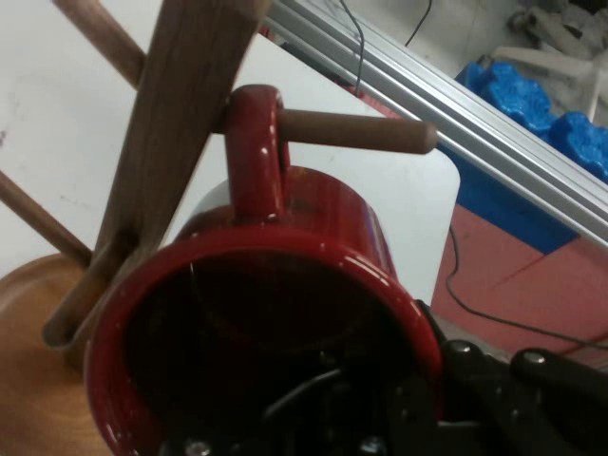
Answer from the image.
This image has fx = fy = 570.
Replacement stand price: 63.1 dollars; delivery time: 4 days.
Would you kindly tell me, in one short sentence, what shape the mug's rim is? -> The mug's rim is round.
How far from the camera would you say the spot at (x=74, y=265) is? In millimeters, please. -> 391 millimetres.
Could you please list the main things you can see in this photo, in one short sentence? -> I can see a red mug, a wooden stand with pegs, a white tabletop, a metal rail, dark cables, some blue objects and part of a black gripper.
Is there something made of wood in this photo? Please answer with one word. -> Yes
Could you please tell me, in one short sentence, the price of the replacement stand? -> The replacement stand's price is 63.1 dollars.
